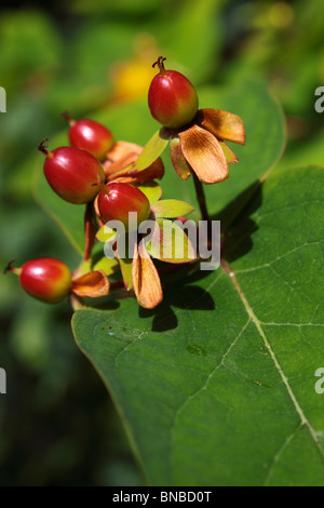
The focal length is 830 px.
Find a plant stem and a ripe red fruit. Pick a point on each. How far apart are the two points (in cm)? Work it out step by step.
Plant stem: pixel (89, 231), depth ≈ 14.6 cm
Ripe red fruit: pixel (172, 97), depth ≈ 13.2 cm
Difference across the image ≈ 2.5 cm
Depth difference = 14.6 - 13.2 = 1.4 cm
Distance = √(difference across the image² + depth difference²) = √(2.5² + 1.4²) = 2.9 cm
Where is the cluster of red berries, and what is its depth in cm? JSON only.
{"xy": [122, 177], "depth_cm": 14.1}
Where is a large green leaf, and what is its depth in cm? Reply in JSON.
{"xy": [173, 185], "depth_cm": 17.9}
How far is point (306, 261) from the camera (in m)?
0.141
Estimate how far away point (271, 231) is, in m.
0.149
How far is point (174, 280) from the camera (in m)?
0.149
